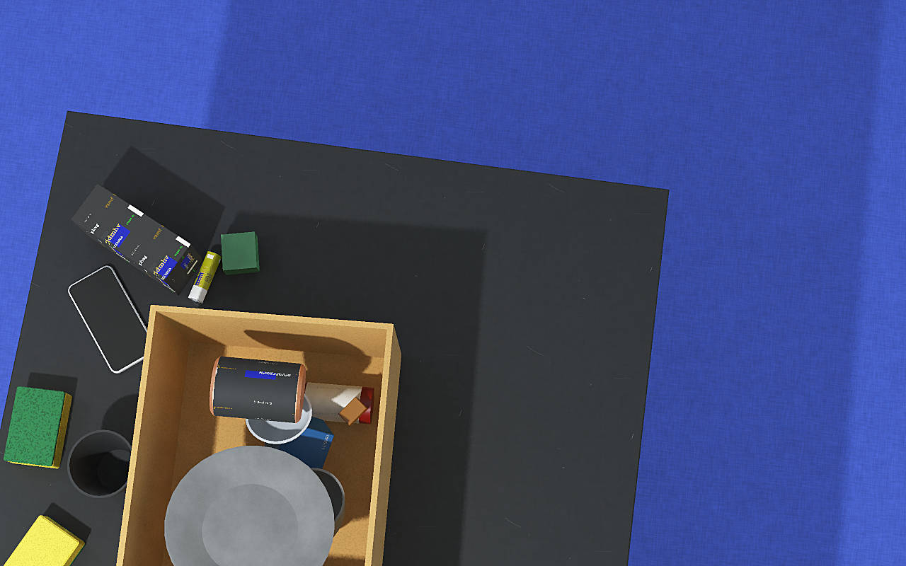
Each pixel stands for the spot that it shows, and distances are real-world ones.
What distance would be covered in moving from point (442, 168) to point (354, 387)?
1.124 ft

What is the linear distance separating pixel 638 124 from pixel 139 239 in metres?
1.311

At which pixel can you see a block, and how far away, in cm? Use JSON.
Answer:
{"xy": [353, 411], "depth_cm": 184.6}

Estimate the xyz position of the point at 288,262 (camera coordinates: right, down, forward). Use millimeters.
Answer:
(-230, -28, 1959)

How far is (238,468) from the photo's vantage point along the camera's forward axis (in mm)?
1740

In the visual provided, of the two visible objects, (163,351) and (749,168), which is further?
(749,168)

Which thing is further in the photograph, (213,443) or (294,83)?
(294,83)

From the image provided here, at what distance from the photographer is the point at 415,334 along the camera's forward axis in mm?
1936

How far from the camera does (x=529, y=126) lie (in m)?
2.875

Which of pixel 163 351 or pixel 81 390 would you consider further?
pixel 81 390

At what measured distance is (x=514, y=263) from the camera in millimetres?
1956

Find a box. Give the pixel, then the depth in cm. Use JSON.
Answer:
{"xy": [138, 239], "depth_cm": 186.9}

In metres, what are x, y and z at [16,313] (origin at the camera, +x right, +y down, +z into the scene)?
(-0.872, 0.060, 2.799)

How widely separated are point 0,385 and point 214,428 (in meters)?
1.032

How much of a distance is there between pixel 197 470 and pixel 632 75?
4.961 ft

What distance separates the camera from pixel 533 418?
6.262ft

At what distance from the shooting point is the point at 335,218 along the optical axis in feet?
6.473

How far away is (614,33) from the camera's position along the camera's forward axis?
2918mm

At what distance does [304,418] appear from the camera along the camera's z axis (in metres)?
1.772
